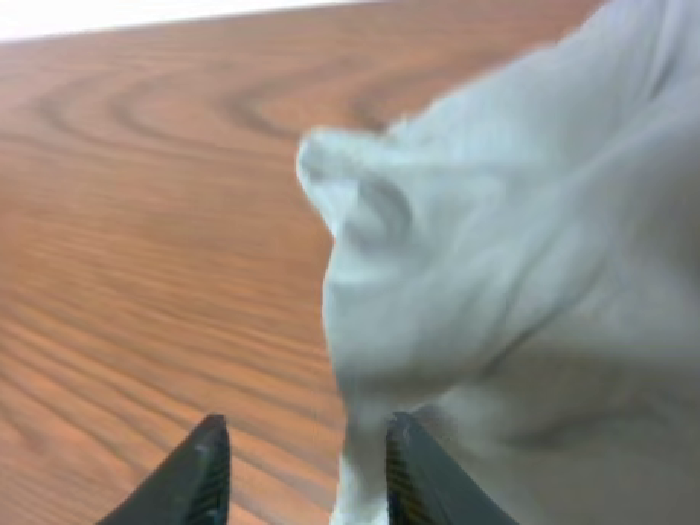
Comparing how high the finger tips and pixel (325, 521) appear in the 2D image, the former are higher.
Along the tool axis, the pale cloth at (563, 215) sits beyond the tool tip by 14.5 centimeters.
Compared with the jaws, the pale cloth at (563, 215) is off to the right.
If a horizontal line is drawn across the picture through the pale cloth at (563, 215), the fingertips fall below it.
